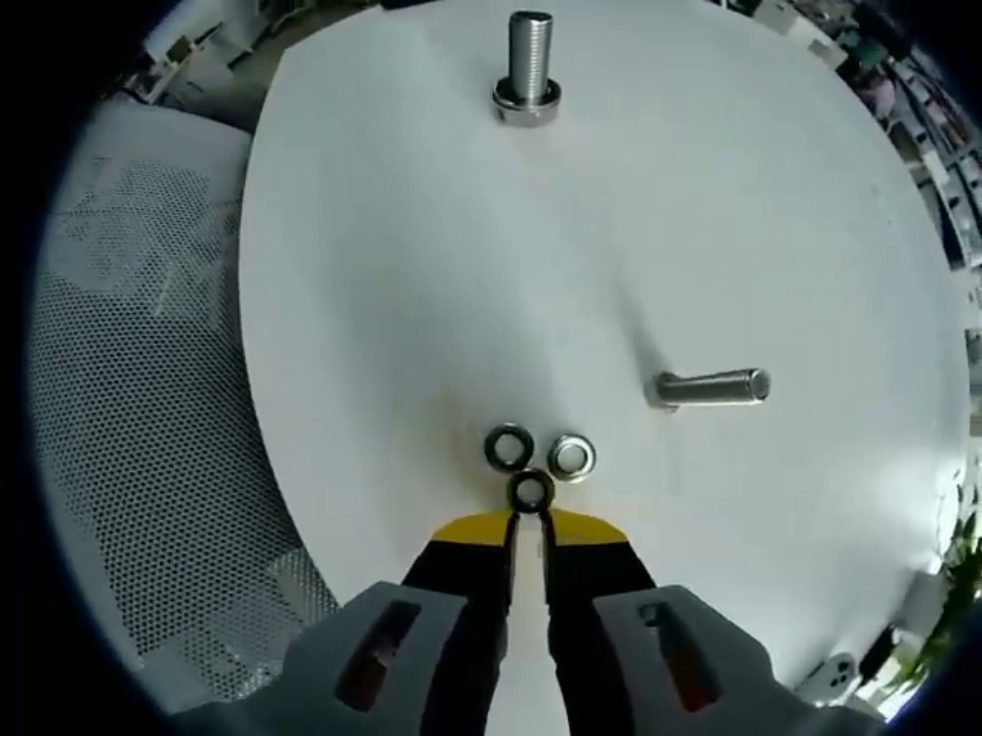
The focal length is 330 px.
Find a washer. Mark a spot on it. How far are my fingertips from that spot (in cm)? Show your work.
Where the fingertips would meet: pixel (542, 502), depth ≈ 12.8 cm
Washer: pixel (563, 443), depth ≈ 12.1 cm
Forward = object depth - fingertip depth = 12.1 - 12.8 = -0.7 cm
Right of the fingertips ≈ 0.7 cm
Down from the fingertips ≈ -2.7 cm
Distance = sqrt(forward^2 + right^2 + down^2) = sqrt((-0.7)^2 + 0.7^2 + (-2.7)^2) = 2.9 cm
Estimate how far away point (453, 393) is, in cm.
12.4
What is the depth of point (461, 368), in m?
0.125
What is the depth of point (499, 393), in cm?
12.4
